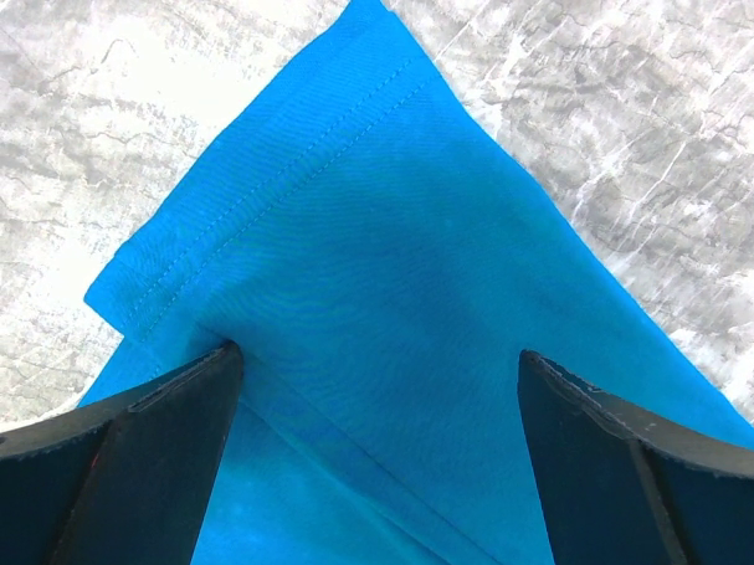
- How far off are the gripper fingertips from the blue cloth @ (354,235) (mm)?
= 38
